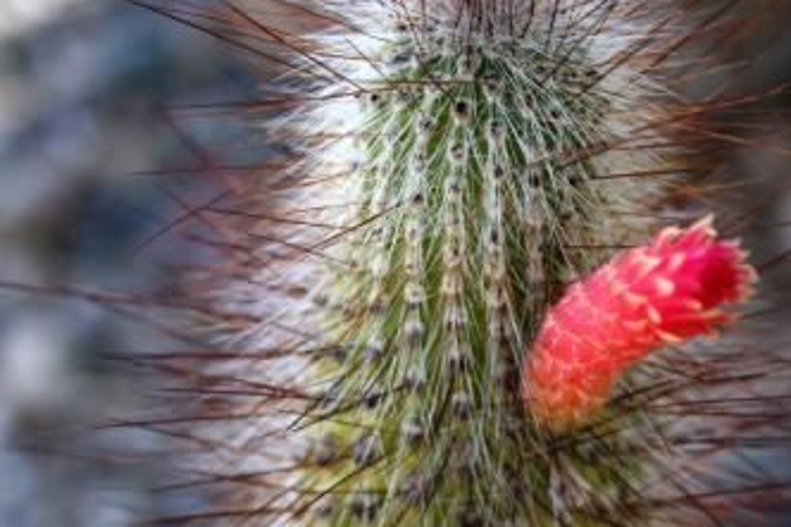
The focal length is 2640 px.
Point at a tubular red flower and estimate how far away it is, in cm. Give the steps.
Location: (632, 318)
Endpoints: (525, 397), (735, 242)
Apparent size = sqrt((735 - 525)^2 + (397 - 242)^2) = 261 px
Real size ≈ 3.4 cm
Depth = focal length * real size / apparent size = 2640 * 3.4 / 261 = 34.4 cm
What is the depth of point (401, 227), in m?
0.373
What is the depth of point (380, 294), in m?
0.376
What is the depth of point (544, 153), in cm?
36.9
